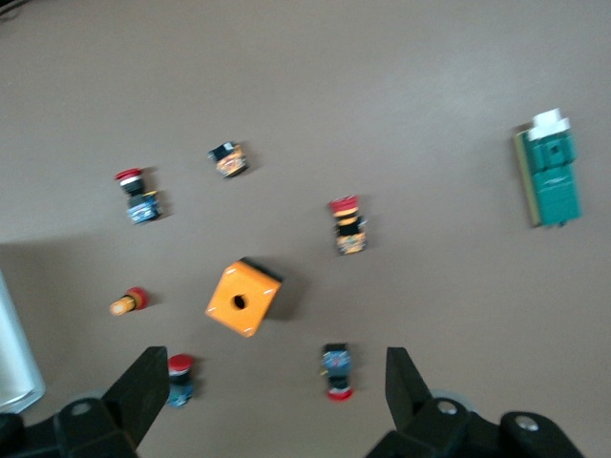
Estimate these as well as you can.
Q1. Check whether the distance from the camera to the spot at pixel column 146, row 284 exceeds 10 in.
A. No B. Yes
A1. B. Yes

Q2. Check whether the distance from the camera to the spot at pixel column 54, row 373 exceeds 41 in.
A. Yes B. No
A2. B. No

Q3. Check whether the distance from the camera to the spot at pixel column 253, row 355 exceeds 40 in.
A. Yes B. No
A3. B. No

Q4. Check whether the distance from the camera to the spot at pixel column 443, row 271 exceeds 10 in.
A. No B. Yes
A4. B. Yes

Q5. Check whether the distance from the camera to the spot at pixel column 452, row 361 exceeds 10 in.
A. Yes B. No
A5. A. Yes

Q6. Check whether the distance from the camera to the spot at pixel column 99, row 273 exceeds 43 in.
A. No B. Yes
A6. A. No

